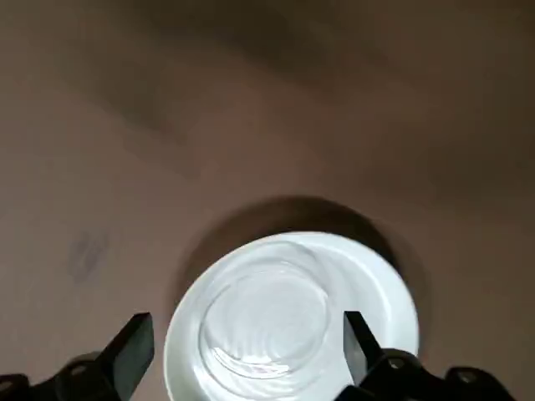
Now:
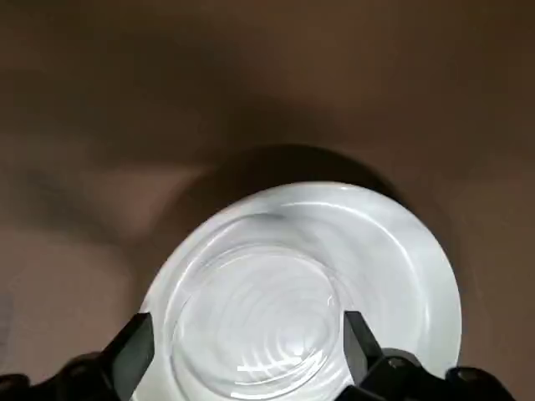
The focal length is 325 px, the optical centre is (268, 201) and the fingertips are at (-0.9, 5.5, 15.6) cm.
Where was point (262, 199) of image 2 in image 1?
[292, 236]
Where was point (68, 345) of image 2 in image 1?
[127, 299]
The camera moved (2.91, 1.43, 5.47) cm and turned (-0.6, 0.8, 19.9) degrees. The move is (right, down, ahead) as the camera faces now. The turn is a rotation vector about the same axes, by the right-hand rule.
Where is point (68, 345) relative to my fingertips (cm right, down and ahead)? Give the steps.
Same point in image 1: (127, 299)
Lens distortion: small
Without the rotation = (127, 299) rotated by (0.6, -0.8, -19.9) degrees = (164, 339)
Parallax in x = 164 - 68 = 96 px
Pixels from centre = 164 - 268 = -104 px
Depth = (focal length · move right - pixels from centre · move ahead) / parallax = (325 · 2.91 - (-104) · 5.47) / 96 = (945.75 - (-568.88)) / 96 = 1514.63 / 96 = 15.8 cm
Right of the camera ≈ -9.9 cm
Down from the camera ≈ 7.1 cm
Offset = (right, down, depth) - fingertips = (-9.9, 7.1, 15.8) - (-0.9, 5.5, 15.6) = (-9.0, 1.6, 0.2) cm
Would the fingertips close on that exact spot? no
